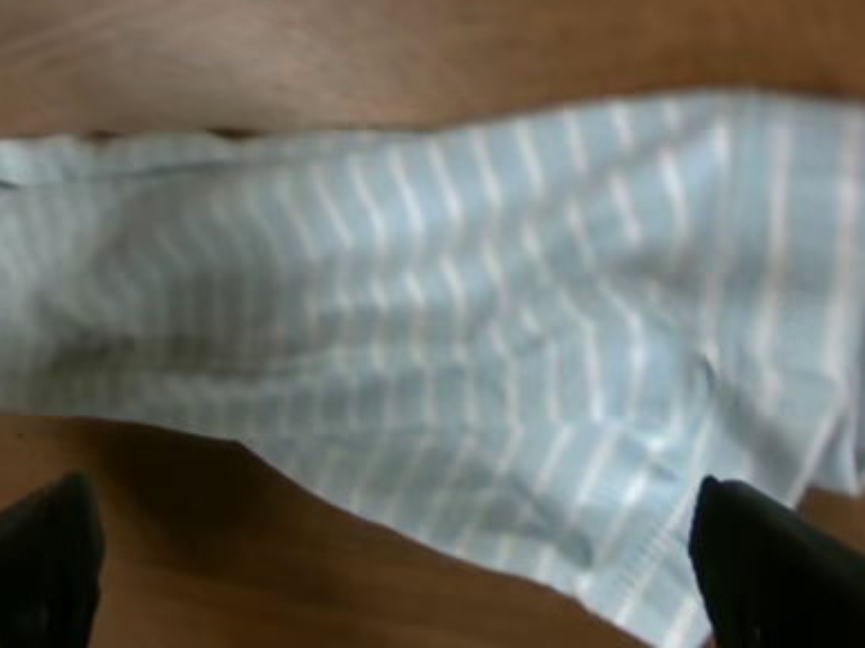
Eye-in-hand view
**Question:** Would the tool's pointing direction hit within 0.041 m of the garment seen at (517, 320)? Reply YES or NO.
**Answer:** YES

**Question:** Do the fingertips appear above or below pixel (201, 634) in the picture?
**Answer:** above

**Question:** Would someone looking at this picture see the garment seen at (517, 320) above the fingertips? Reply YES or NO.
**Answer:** YES

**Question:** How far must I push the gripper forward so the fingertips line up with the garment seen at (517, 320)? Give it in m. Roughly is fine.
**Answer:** 0.07

